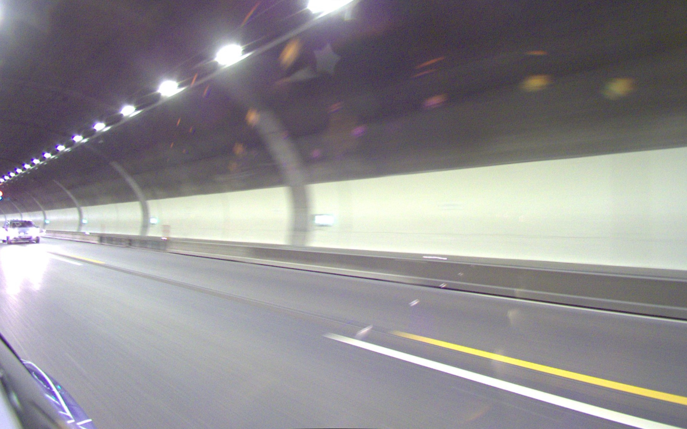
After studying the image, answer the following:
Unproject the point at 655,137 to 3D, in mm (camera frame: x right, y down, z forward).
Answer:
(7932, -1852, 8928)

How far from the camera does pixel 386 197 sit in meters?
14.6

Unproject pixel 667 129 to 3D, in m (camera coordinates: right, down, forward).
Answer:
(8.08, -2.00, 8.75)

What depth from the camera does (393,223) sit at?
14397mm

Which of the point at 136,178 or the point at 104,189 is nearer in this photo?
the point at 136,178

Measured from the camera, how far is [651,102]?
28.6 ft

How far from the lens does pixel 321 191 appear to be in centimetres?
1692

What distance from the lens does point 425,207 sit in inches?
529

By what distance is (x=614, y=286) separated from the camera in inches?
211

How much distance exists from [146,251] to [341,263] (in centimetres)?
1154

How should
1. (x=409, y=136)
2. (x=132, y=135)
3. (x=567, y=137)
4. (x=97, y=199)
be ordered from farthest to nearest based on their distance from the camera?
(x=97, y=199) > (x=132, y=135) > (x=409, y=136) > (x=567, y=137)

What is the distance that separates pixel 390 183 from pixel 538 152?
5354 millimetres

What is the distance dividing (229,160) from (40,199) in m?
50.8

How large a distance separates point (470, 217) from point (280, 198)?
10.1m

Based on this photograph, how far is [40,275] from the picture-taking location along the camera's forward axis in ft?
31.1

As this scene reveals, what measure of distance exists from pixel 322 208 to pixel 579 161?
34.0ft

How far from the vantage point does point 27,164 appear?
39.1 meters

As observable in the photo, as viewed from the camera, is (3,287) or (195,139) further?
(195,139)

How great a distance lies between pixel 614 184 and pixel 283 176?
44.1ft

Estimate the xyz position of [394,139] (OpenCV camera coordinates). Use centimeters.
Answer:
(212, -269, 1332)

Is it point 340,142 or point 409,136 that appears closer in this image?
point 409,136

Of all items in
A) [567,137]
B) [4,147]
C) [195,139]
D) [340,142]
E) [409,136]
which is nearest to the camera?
[567,137]

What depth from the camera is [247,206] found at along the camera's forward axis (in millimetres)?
21040
